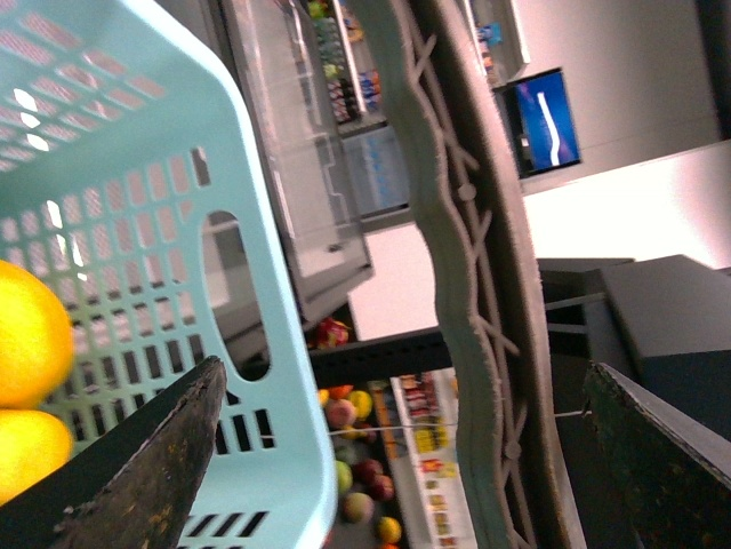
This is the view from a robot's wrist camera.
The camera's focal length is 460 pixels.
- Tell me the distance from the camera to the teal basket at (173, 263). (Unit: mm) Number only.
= 284
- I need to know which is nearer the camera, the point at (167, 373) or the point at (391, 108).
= point at (391, 108)
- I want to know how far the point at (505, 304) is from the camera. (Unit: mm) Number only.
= 79
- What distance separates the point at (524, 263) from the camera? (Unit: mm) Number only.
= 78
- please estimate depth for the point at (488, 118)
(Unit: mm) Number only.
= 78
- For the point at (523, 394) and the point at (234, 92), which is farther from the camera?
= point at (234, 92)
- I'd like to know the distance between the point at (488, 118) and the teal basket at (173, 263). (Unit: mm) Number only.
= 250
